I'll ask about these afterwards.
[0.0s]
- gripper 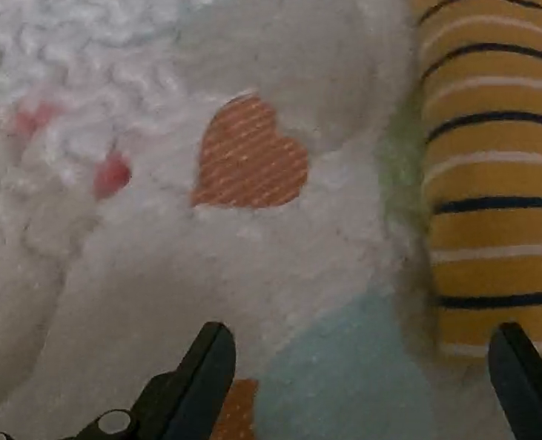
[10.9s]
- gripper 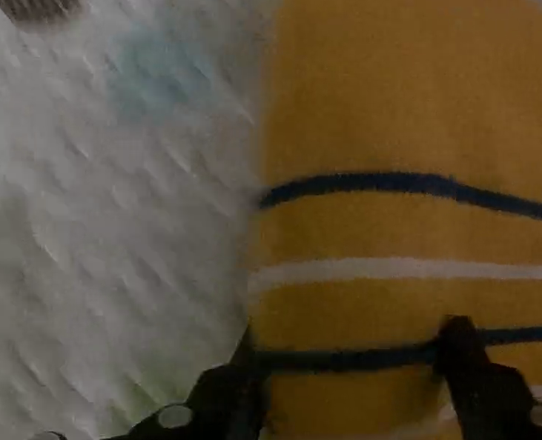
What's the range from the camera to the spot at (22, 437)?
0.157 m
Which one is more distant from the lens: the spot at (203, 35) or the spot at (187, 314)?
the spot at (203, 35)
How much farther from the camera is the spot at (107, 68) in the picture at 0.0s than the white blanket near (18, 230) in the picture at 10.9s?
0.043 m
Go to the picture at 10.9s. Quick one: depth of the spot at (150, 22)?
0.221 m
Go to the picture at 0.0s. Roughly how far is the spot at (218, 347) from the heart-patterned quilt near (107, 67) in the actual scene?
0.178 m
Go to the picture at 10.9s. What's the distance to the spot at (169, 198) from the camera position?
0.200 m
